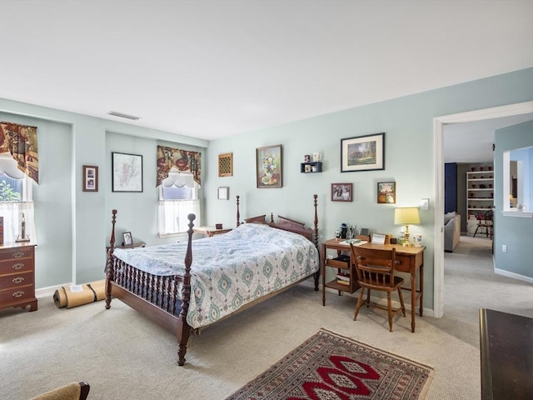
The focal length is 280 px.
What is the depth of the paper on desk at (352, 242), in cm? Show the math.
Edges: (341, 241), (366, 243)
Physical size ≈ 33.0 cm
Size in pixels = √((366 - 341)² + (243 - 241)²) = 25 px
Distance = focal length × physical size / size in pixels = 280 × 33.0 / 25 = 369.6 cm
